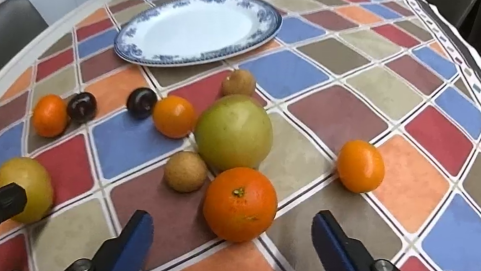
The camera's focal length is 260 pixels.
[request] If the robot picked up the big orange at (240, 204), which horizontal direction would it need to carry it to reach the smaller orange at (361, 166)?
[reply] right
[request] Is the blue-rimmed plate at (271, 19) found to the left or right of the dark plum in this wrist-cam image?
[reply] right
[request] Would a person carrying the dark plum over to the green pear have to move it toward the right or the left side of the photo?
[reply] right
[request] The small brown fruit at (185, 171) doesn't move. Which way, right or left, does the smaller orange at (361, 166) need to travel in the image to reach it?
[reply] left
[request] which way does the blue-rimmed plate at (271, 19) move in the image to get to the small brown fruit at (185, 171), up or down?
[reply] down
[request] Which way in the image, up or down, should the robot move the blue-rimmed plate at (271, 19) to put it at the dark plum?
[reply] down
